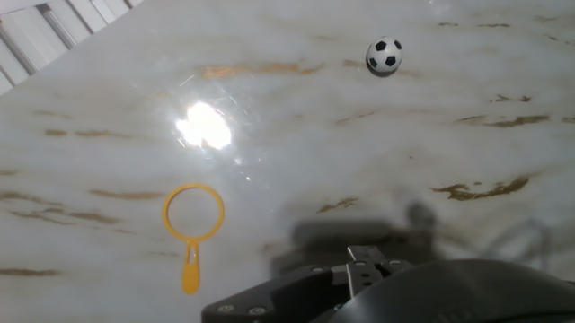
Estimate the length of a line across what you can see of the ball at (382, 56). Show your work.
Physical size ≈ 3.6 cm
Opposite edges: (366, 56), (402, 56)
Apparent size = 402 − 366 = 36 px
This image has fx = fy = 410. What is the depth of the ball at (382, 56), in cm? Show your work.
Depth = focal length × physical size ÷ apparent size = 410 × 3.6 ÷ 36 = 41.0 cm
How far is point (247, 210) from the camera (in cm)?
41.7
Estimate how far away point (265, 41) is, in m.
0.423
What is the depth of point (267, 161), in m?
0.420
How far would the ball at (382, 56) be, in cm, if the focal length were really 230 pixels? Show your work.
Depth = focal length × physical size ÷ apparent size = 230 × 3.6 ÷ 36 = 23.0 cm
